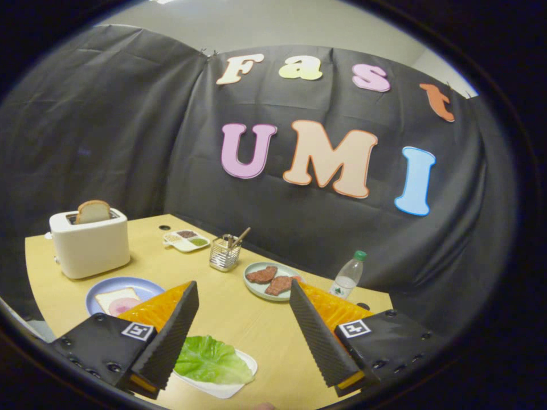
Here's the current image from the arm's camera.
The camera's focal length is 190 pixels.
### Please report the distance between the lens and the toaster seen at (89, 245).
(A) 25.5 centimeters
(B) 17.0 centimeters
A

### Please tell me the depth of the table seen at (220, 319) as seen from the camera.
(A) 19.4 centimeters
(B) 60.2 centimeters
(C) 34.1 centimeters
C

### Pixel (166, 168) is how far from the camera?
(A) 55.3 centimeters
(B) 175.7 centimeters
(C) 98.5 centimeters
C

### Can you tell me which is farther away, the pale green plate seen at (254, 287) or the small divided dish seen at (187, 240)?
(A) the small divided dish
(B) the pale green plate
A

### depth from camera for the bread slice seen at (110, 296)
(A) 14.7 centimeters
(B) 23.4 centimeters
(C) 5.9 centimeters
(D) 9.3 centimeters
B

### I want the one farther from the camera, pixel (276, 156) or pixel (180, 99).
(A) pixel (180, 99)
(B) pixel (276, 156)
A

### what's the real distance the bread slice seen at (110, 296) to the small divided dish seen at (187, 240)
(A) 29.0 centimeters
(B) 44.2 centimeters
B

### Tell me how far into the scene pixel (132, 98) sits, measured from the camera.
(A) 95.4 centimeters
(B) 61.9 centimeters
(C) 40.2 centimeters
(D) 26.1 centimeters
B

